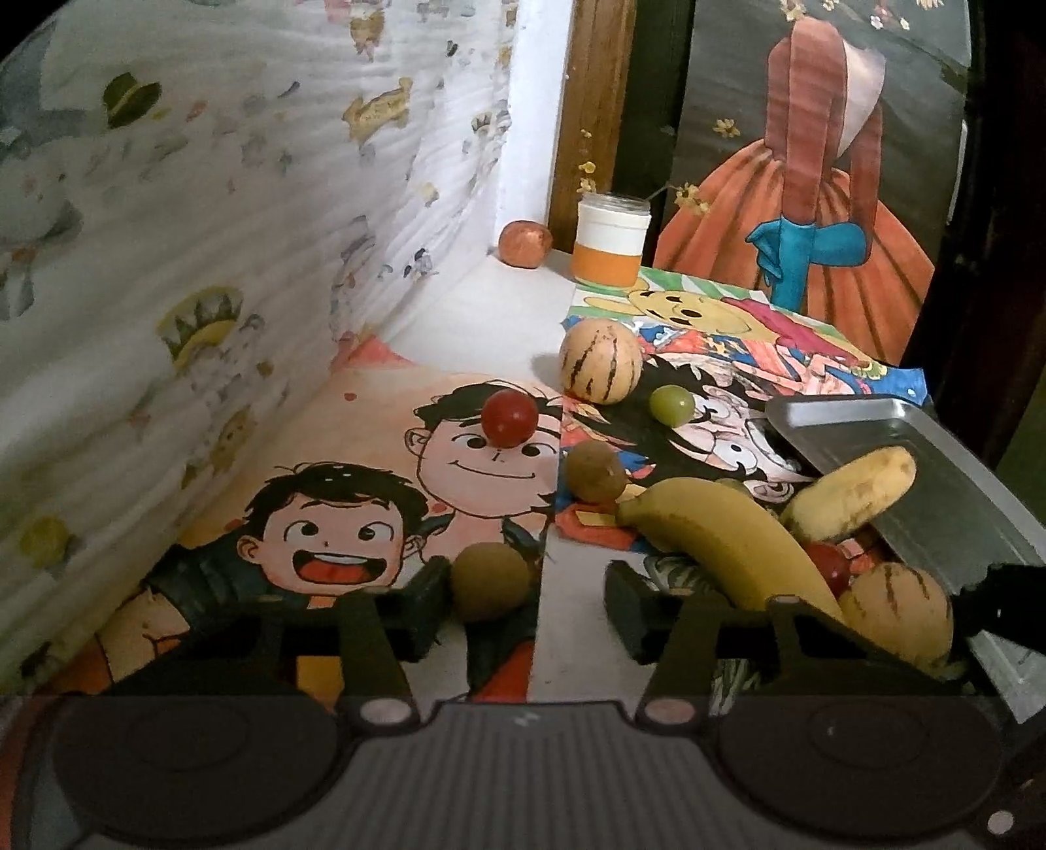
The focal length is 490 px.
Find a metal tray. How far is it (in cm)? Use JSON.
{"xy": [922, 455], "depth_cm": 29.7}
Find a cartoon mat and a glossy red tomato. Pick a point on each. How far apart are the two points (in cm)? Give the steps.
Cartoon mat: at (327, 524), depth ≈ 18.4 cm
Glossy red tomato: at (510, 418), depth ≈ 23.7 cm
Difference across the image ≈ 8.6 cm
Depth difference = 23.7 − 18.4 = 5.3 cm
Distance = √(difference across the image² + depth difference²) = √(8.6² + 5.3²) = 10.1 cm
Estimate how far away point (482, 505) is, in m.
0.210
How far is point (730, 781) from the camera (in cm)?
4.2
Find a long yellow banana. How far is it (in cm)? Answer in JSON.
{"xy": [726, 543], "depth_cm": 16.3}
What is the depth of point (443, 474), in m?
0.224
